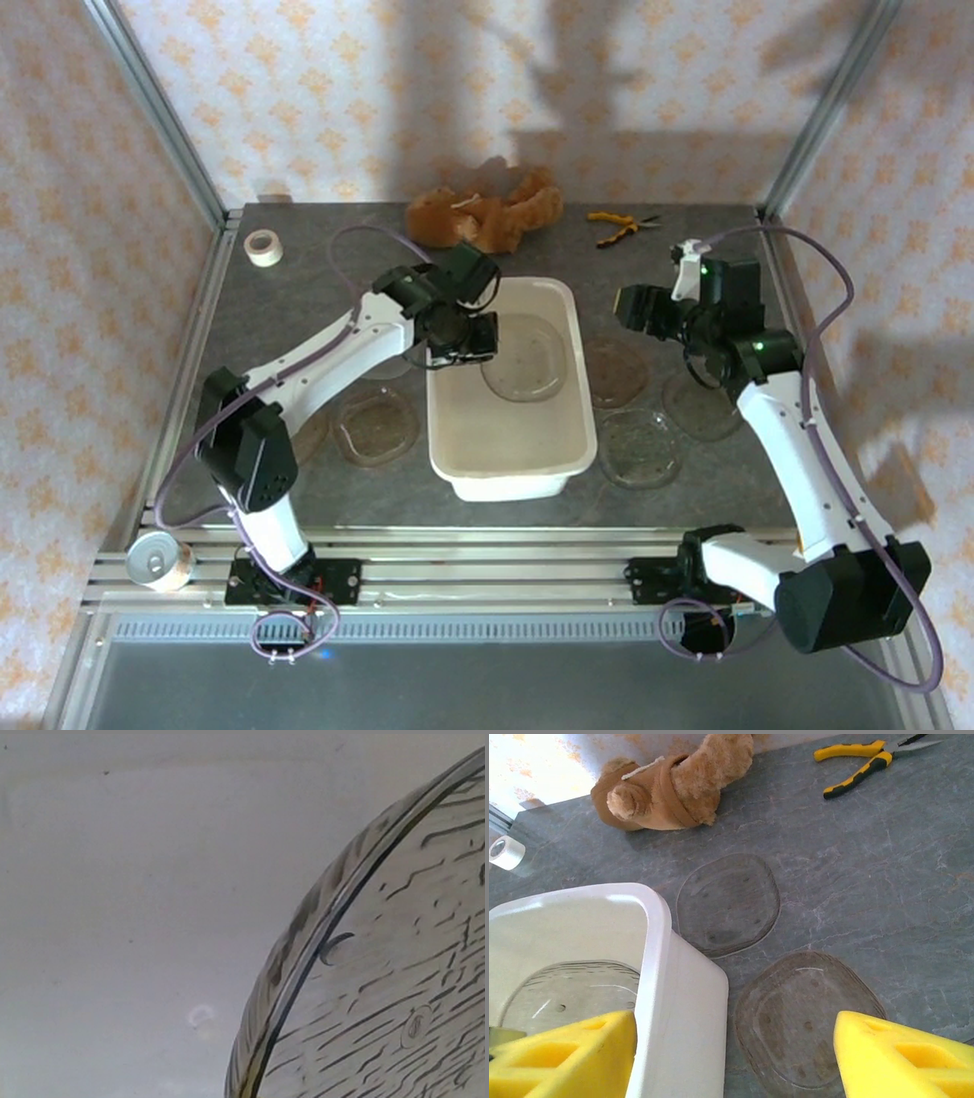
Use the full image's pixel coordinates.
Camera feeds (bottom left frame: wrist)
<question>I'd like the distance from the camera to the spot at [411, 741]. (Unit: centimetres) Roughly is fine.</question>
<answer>26 centimetres</answer>
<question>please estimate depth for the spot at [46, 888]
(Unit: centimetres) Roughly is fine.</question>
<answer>21 centimetres</answer>
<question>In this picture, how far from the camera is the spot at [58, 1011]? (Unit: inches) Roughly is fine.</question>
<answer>9 inches</answer>
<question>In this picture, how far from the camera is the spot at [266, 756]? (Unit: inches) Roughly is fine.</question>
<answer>9 inches</answer>
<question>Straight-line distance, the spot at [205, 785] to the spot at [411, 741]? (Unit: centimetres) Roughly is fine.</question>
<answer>11 centimetres</answer>
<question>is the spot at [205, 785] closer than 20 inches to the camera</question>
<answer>yep</answer>
